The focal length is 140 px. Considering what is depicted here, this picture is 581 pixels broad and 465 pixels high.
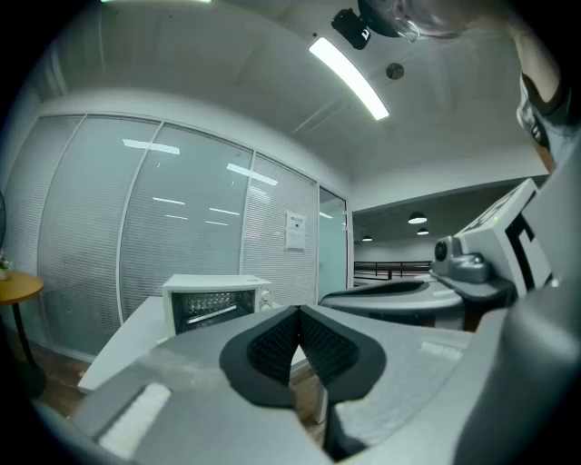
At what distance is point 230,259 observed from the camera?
1.19 m

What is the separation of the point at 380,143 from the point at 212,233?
327.0cm

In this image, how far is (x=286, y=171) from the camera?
172.5 cm

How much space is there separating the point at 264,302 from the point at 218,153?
57.53 inches

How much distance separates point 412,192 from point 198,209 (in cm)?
279.0

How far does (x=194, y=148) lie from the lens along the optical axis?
1.05 m

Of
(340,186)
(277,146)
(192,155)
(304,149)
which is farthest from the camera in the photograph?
(340,186)

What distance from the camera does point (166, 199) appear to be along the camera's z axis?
89.2cm

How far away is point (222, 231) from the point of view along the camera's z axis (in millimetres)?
1178

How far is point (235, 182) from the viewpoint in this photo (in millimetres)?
1297

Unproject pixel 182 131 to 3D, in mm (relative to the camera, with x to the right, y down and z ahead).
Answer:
(-1113, -1045, 964)

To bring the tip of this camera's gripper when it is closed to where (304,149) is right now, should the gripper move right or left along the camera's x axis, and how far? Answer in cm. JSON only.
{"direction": "right", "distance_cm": 18.1}

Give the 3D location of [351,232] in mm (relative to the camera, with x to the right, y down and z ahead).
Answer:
(1140, -25, 2530)

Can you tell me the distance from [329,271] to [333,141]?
2410 mm

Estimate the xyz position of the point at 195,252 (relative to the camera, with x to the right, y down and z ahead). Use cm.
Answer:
(-82.3, 15.1, 101.4)

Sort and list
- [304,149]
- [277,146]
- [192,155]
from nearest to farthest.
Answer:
[192,155]
[277,146]
[304,149]

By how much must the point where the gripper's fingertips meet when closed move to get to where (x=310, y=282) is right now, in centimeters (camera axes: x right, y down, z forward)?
(21.8, 59.1, 163.4)

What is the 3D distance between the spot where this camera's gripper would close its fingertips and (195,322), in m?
0.71

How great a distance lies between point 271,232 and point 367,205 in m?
1.87

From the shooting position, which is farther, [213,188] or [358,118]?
[358,118]

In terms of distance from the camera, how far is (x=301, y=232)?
1.75m

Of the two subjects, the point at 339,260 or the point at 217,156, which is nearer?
the point at 217,156

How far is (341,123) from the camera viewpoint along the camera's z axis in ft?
6.50

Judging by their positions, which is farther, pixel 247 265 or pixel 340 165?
pixel 340 165

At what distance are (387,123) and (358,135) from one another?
59.9 centimetres

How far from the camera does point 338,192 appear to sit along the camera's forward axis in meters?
2.39

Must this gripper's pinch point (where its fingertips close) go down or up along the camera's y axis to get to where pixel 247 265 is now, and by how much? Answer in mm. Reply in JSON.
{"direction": "down", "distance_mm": 252}
